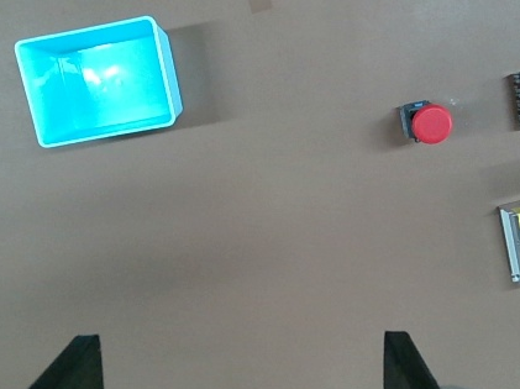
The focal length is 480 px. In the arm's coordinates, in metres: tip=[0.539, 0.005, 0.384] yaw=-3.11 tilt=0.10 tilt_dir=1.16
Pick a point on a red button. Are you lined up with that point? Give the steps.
Red button: pixel (432, 121)
Going straight down, the gripper lands at: (281, 155)
Gap right in the picture ≈ 0.151 m
Gap up in the picture ≈ 0.045 m
Picture right, in the arm's axes = (cos(yaw), sin(yaw)) = (cos(-3.11), sin(-3.11)) = (-1.000, -0.032)
Picture up, in the arm's axes = (-sin(yaw), cos(yaw)) = (0.032, -1.000)
Move = gap right × picture right + gap up × picture up = 0.151 × (-1.000, -0.032) + 0.045 × (0.032, -1.000) = (-0.150, -0.050) m
Target = tip + move = (0.539, 0.005) + (-0.150, -0.050) = (0.389, -0.045) m
Distance to move = √((-0.150)² + (-0.050)²) = 0.158 m
Lined up (within 0.02 m)? 0.158 ≥ 0.02, so no
